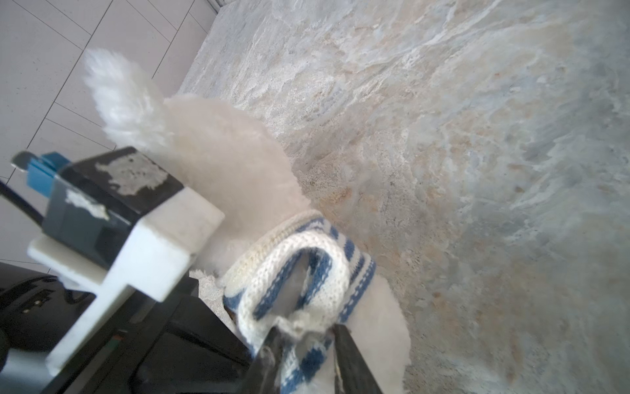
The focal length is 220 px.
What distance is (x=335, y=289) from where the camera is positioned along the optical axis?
0.092 metres

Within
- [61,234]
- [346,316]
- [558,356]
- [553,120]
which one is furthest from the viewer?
[553,120]

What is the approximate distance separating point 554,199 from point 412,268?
101 millimetres

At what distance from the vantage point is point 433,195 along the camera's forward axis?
0.190 meters

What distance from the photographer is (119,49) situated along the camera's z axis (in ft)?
1.727

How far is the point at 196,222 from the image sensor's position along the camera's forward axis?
8.2 centimetres

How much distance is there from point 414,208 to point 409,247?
0.032m

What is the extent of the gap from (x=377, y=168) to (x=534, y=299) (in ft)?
0.473

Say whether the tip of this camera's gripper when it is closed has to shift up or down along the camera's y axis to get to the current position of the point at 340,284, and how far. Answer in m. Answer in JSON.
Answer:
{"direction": "up", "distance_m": 0.022}

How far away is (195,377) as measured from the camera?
4.24 inches

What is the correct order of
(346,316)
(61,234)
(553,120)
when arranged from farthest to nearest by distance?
(553,120) > (346,316) > (61,234)

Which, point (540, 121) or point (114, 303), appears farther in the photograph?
point (540, 121)

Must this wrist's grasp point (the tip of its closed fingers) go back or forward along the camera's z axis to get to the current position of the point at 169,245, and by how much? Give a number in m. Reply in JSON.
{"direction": "back", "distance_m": 0.024}

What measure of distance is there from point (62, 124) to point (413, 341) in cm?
75.2

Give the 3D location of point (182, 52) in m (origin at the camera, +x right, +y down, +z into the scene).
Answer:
(-0.339, -0.419, 0.619)

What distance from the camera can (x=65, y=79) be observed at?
18.88 inches

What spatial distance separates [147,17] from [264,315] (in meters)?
0.767

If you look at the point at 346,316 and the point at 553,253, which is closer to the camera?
the point at 346,316

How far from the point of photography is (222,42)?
526 millimetres

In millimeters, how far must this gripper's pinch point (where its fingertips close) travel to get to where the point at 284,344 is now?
8

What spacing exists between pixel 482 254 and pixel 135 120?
0.726 feet

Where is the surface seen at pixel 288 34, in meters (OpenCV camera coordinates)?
(-0.027, -0.290, 0.387)

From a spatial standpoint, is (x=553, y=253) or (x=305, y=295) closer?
(x=305, y=295)

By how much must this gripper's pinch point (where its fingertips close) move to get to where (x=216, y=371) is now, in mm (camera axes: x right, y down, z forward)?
(-44, 27, 21)

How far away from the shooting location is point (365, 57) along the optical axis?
0.278 meters

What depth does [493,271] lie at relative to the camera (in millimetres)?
155

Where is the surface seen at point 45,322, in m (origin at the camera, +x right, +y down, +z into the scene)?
(-0.126, 0.050, 0.107)
